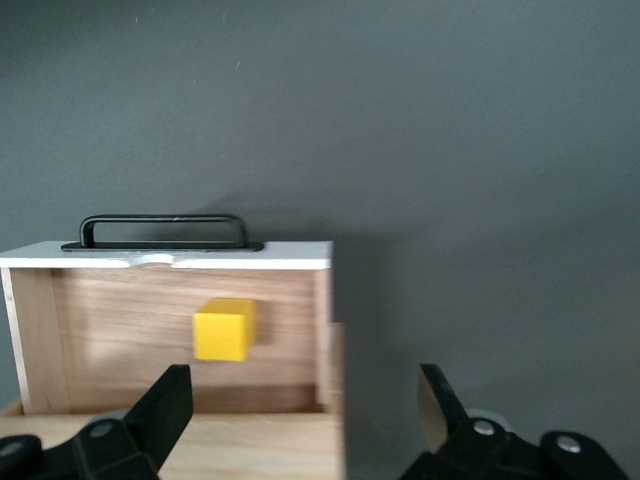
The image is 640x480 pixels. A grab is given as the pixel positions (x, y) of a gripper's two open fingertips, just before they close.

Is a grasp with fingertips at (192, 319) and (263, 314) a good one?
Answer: Yes

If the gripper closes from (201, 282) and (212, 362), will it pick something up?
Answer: Yes

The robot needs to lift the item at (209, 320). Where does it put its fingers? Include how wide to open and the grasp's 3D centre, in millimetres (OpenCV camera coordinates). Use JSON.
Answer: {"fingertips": [[219, 285], [232, 362]], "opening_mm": 84, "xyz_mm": [-98, 85, 394]}

